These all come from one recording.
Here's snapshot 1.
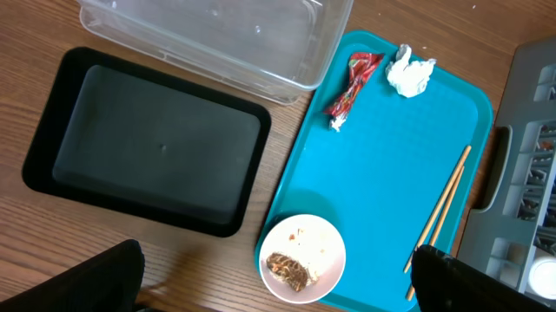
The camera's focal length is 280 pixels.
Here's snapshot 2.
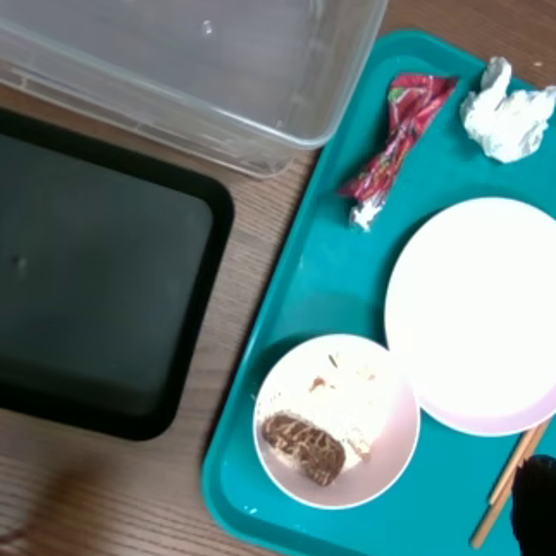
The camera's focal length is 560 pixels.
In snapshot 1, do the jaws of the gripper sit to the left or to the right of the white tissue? left
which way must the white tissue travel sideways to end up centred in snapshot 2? left
